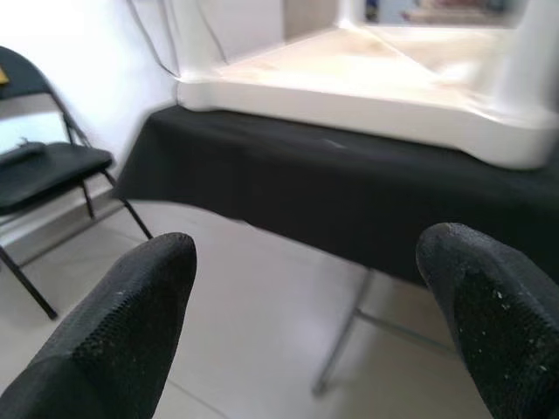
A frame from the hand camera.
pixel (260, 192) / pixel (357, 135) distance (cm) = 10.2
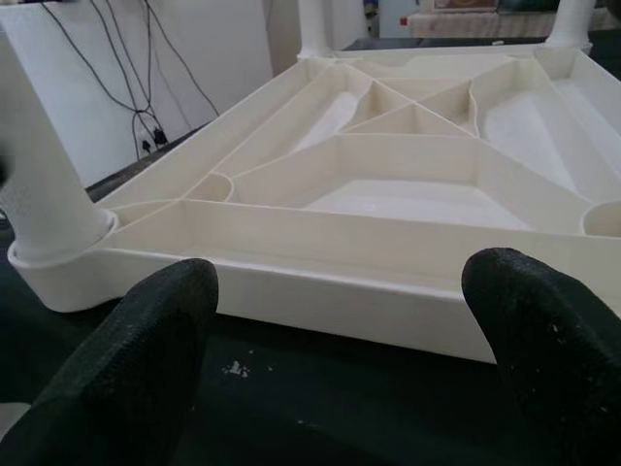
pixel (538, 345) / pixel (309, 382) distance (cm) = 10.5
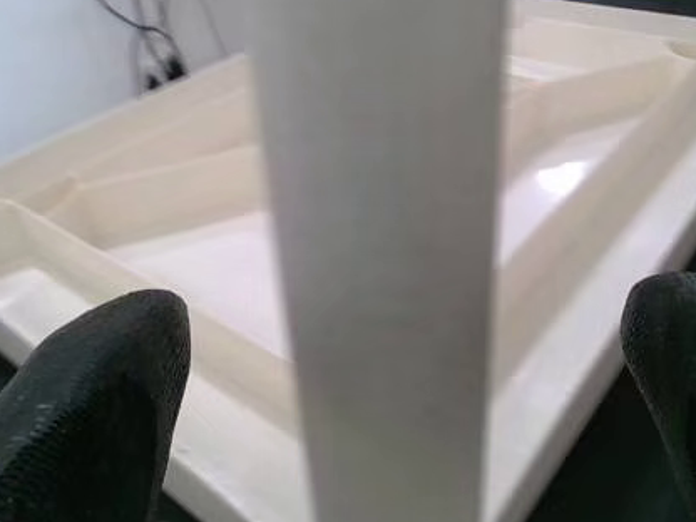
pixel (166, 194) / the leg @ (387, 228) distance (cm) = 25.8
